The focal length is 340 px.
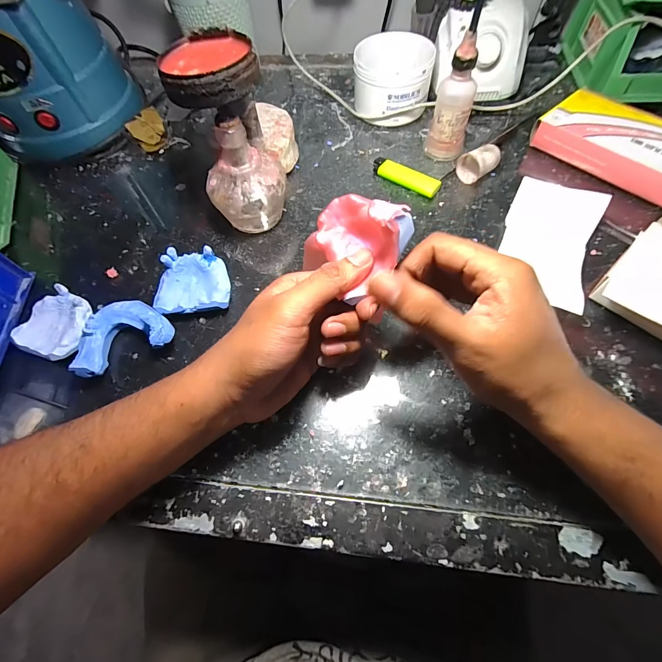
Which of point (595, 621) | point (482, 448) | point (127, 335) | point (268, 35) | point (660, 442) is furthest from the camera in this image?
point (595, 621)

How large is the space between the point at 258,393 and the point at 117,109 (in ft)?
1.417

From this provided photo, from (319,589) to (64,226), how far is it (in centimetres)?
56.3

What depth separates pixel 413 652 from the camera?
454 millimetres

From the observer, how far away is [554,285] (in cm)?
29.7

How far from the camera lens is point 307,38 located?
1.667ft

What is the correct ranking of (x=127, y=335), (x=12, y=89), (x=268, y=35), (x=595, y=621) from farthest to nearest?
(x=595, y=621)
(x=268, y=35)
(x=12, y=89)
(x=127, y=335)

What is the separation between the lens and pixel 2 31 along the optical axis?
313 mm

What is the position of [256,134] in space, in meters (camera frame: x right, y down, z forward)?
(-0.079, -0.210, 0.364)

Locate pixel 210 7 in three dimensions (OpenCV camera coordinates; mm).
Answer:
(-138, -369, 389)

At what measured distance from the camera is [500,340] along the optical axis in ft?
0.573

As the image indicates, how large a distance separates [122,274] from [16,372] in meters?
0.124

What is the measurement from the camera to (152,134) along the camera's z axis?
0.433 metres

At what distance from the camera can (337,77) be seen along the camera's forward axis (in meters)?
0.482

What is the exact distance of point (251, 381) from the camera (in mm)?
200

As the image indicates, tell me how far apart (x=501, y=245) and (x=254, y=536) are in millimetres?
329

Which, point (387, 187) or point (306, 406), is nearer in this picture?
point (306, 406)

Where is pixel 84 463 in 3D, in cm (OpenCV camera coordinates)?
(-13.7, 7.3, 18.9)

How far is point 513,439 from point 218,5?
1.779ft

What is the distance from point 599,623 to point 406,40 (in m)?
1.239

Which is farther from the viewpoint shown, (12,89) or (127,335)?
(12,89)

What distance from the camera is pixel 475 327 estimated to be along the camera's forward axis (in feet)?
0.581

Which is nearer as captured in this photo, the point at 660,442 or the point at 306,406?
the point at 660,442
